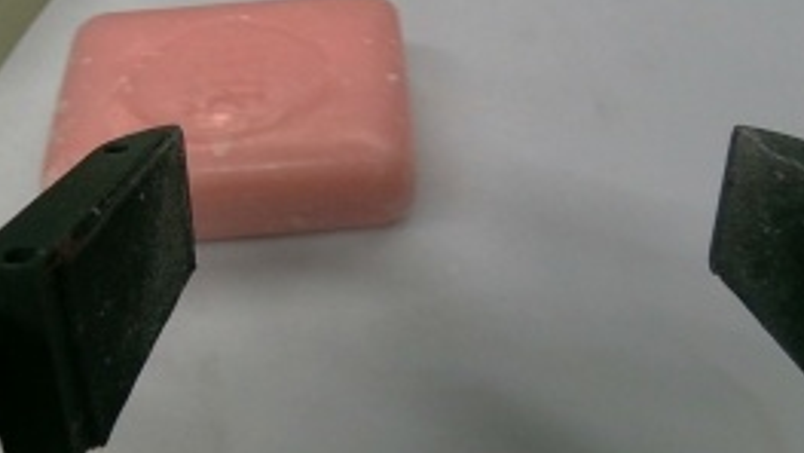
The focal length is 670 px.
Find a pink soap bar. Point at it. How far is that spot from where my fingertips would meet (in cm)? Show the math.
Where the fingertips would meet: pixel (448, 188), depth ≈ 11.2 cm
Pink soap bar: pixel (273, 74), depth ≈ 14.2 cm
Forward = object depth - fingertip depth = 14.2 - 11.2 = 3.0 cm
Right of the fingertips ≈ -3.5 cm
Down from the fingertips ≈ -2.2 cm
Distance = √(forward² + right² + down²) = √(3.0² + (-3.5)² + (-2.2)²) = 5.1 cm
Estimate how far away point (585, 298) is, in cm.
14.4
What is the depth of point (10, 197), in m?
0.160
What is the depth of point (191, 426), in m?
0.131
